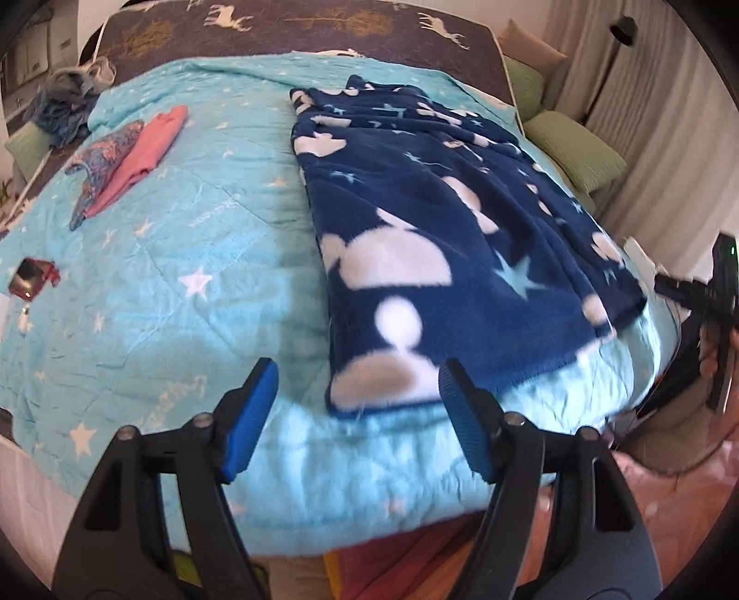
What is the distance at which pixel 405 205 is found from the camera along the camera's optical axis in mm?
205

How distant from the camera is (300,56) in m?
0.695

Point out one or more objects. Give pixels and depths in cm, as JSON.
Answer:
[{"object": "turquoise star-print quilt", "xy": [175, 259], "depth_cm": 18.5}]

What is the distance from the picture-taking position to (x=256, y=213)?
22.0 centimetres

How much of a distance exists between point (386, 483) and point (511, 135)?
576 millimetres

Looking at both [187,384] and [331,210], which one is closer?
[187,384]

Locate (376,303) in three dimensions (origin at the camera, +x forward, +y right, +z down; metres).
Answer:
(0.143, 0.009, 0.005)

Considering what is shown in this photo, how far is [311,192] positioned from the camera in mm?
206

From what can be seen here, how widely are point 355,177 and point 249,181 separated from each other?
10.9cm

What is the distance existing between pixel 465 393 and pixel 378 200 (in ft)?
0.510

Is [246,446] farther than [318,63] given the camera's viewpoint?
No

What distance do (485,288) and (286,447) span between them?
0.148 m

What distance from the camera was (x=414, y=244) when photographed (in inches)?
6.57

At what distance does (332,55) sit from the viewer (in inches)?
28.48

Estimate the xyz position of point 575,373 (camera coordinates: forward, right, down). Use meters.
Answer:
(0.175, 0.177, 0.066)

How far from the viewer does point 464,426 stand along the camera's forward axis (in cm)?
8.3

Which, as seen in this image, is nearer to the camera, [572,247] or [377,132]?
[572,247]

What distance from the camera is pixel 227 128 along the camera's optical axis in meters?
0.352
